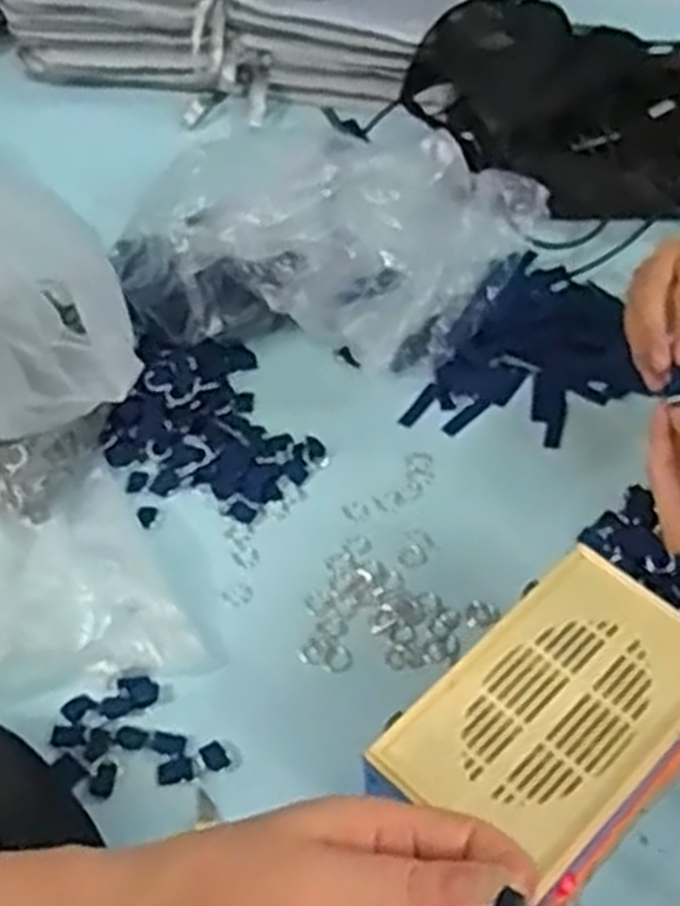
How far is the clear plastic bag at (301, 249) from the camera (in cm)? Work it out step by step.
Edge pixels: (143, 196), (519, 252)
Physical span ≈ 30.5 cm
Span in the image = √((519 - 143)² + (252 - 196)²) = 380 px
Focal length ≈ 1060 px
Depth = focal length · physical span / span in the image = 1060 · 30.5 / 380 = 85.1 cm
